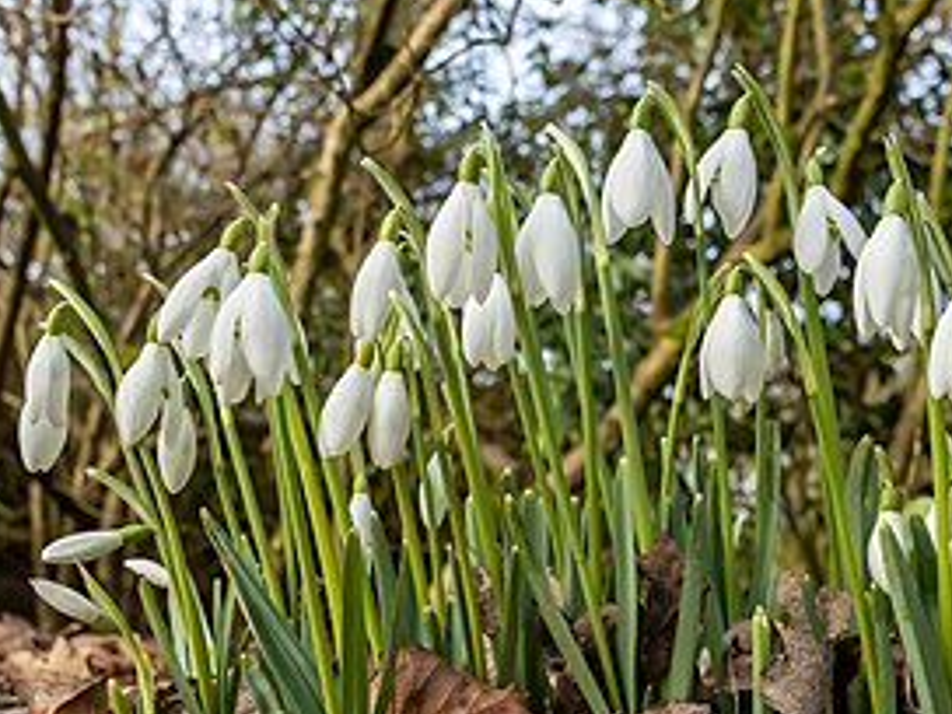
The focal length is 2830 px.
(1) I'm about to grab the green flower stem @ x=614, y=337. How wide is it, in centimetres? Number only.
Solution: 0.3
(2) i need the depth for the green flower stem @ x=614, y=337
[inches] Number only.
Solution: 22.9
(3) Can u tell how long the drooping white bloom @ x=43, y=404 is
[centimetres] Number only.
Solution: 2.7
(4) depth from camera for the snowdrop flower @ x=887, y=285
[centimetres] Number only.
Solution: 53.6
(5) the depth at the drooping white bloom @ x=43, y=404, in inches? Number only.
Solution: 22.1
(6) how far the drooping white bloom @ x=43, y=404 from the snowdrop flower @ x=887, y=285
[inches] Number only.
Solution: 6.6
